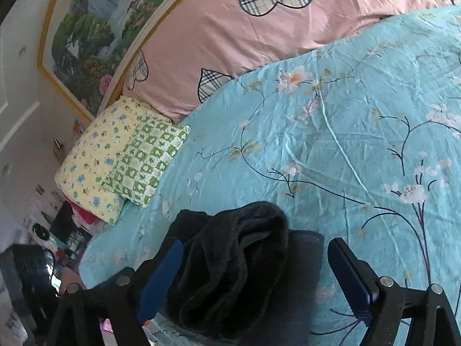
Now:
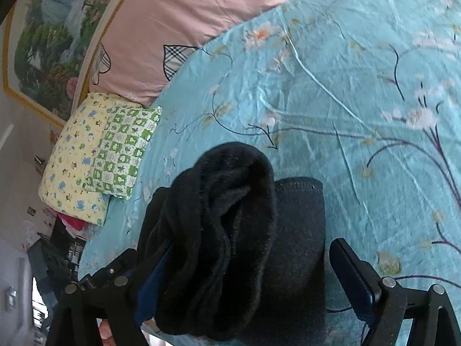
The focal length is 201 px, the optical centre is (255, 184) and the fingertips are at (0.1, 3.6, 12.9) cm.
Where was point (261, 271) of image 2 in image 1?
[268, 294]
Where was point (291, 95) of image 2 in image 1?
[313, 150]
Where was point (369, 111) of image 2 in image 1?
[373, 182]
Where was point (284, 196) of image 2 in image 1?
[294, 243]
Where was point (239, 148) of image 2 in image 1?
[267, 206]
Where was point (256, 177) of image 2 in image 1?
[276, 228]
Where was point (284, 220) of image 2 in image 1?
[291, 260]
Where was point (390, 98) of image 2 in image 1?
[393, 172]
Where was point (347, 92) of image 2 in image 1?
[360, 160]
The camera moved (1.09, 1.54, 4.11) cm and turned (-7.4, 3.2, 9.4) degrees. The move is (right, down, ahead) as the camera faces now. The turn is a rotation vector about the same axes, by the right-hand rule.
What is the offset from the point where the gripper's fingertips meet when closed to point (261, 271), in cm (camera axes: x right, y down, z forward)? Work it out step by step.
Match in image 1: (268, 294)
Lens distortion: too large to triangulate
Estimated depth ~ 10.2 cm
Right of the camera ~ 0.3 cm
Down from the camera ~ 4.7 cm
From the fingertips = (right, down, depth) - fingertips = (0.3, 4.7, 10.2) - (0.1, 3.6, 12.9) = (0.2, 1.1, -2.7) cm
Between the fingers? maybe
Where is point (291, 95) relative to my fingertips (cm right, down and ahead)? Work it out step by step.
Match in image 1: (313, 150)
Lens distortion: too large to triangulate
Estimated depth ~ 22.6 cm
Right of the camera ~ 4.5 cm
Down from the camera ~ -11.0 cm
From the fingertips = (right, down, depth) - fingertips = (4.5, -11.0, 22.6) - (0.1, 3.6, 12.9) = (4.4, -14.6, 9.7) cm
Between the fingers? no
